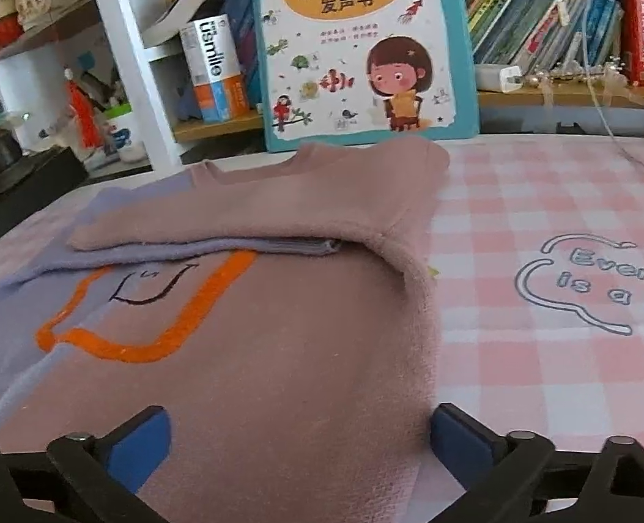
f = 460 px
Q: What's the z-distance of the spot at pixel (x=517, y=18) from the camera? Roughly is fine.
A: I'd say 0.45 m.
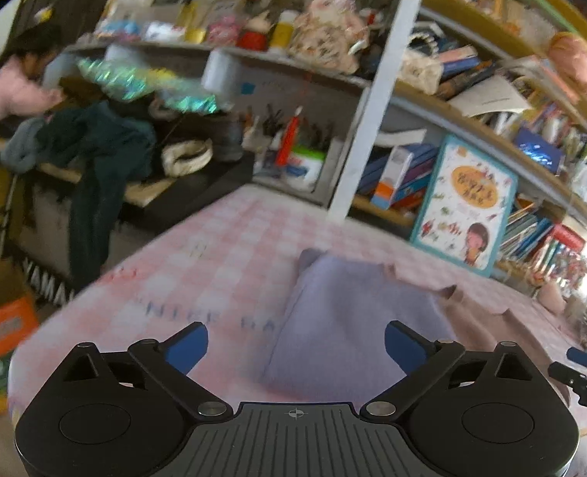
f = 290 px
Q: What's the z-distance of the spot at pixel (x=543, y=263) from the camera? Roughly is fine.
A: I'd say 0.64 m.
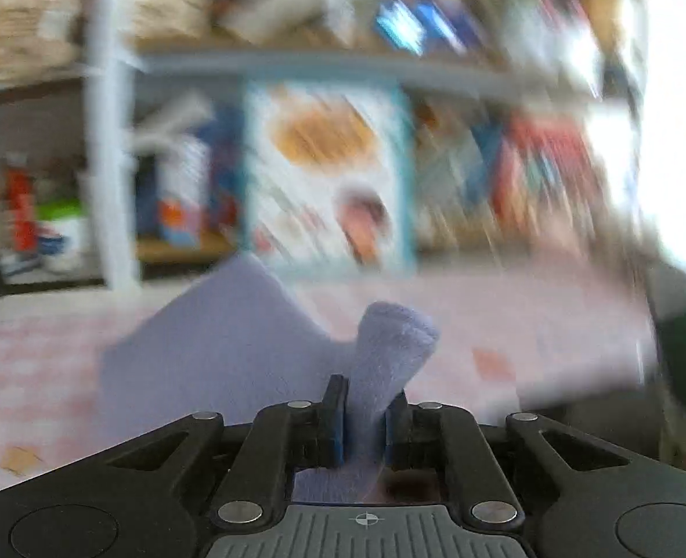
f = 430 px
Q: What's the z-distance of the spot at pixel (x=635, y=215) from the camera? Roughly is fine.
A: I'd say 0.73 m.
